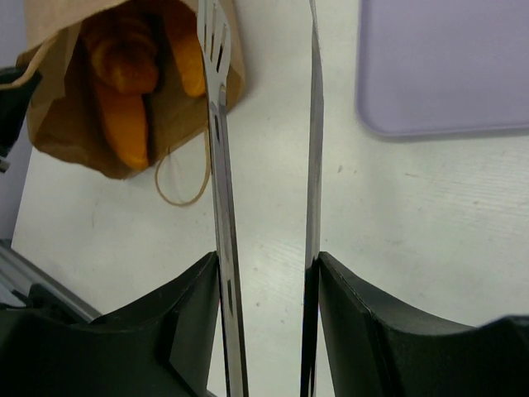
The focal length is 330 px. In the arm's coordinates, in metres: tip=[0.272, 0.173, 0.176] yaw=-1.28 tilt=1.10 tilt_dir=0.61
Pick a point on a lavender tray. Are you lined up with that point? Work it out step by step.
Lavender tray: pixel (443, 69)
Going straight down, the gripper lands at: (367, 244)
Gap right in the image ≈ 0.070 m
Gap up in the image ≈ 0.142 m
Image right, in the arm's axes = (cos(yaw), sin(yaw)) = (cos(-1.28), sin(-1.28)) = (0.287, -0.958)
Image up, in the arm's axes = (-sin(yaw), cos(yaw)) = (0.958, 0.287)
Move = gap right * image right + gap up * image up = 0.070 * (0.287, -0.958) + 0.142 * (0.958, 0.287) = (0.156, -0.026) m
New position = tip + move = (0.272, 0.173) + (0.156, -0.026) = (0.428, 0.147) m
Distance to move = sqrt(0.156^2 + (-0.026)^2) = 0.158 m
Lined up (within 0.02 m)? 0.158 >= 0.02, so no
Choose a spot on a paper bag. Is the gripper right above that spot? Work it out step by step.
Paper bag: pixel (63, 121)
Going straight down, the gripper lands at: (367, 244)
Gap right in the image ≈ -0.317 m
Gap up in the image ≈ 0.142 m
Image right, in the arm's axes = (cos(yaw), sin(yaw)) = (cos(-1.28), sin(-1.28)) = (0.287, -0.958)
Image up, in the arm's axes = (-sin(yaw), cos(yaw)) = (0.958, 0.287)
Move = gap right * image right + gap up * image up = -0.317 * (0.287, -0.958) + 0.142 * (0.958, 0.287) = (0.045, 0.344) m
New position = tip + move = (0.272, 0.173) + (0.045, 0.344) = (0.317, 0.517) m
Distance to move = sqrt(0.045^2 + 0.344^2) = 0.347 m
Lined up (within 0.02 m)? 0.347 >= 0.02, so no
